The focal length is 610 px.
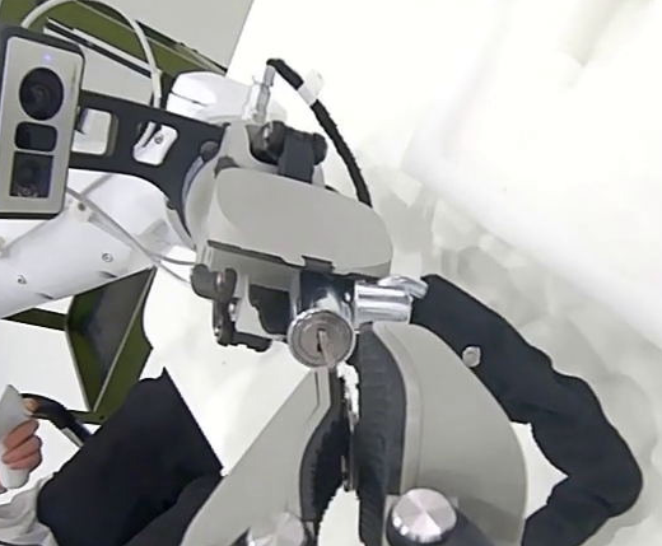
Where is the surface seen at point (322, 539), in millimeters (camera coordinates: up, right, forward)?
(-182, -11, 394)

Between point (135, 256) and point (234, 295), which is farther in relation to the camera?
point (135, 256)

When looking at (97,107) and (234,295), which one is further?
(97,107)

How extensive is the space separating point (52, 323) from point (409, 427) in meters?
1.447

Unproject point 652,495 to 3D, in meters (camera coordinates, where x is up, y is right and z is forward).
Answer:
(-0.096, 0.137, 0.242)

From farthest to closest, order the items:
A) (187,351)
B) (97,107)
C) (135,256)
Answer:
(187,351)
(135,256)
(97,107)

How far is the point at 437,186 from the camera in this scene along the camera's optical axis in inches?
12.90

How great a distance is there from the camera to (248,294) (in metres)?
0.219

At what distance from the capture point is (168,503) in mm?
763

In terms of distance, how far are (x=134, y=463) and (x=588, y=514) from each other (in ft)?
2.245

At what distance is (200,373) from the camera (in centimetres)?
57.8

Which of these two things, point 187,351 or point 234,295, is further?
point 187,351

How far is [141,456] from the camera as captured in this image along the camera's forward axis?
2.552ft

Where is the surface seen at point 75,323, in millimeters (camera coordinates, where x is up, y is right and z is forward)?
(-118, -573, 1366)

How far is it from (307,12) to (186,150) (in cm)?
29.3

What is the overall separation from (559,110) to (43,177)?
22.1cm

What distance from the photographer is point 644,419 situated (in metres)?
0.253

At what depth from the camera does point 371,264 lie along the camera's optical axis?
19.5cm

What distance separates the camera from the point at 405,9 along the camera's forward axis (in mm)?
450

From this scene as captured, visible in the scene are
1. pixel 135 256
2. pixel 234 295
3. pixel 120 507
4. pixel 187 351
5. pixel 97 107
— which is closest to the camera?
pixel 234 295

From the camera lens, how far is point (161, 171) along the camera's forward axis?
0.312 meters

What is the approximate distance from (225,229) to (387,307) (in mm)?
55
